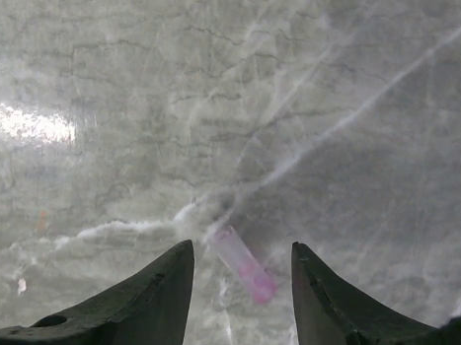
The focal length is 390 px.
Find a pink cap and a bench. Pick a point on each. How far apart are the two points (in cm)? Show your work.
Pink cap: pixel (264, 289), depth ≈ 18.9 cm
Bench: pixel (79, 87), depth ≈ 13.7 cm
Offset across the image ≈ 10.7 cm
Depth offset = 18.9 - 13.7 = 5.2 cm
Total distance = sqrt(offset across the image^2 + depth offset^2) = sqrt(10.7^2 + 5.2^2) = 11.9 cm
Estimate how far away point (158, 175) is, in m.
0.156
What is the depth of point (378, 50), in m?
0.142
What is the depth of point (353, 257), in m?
0.186
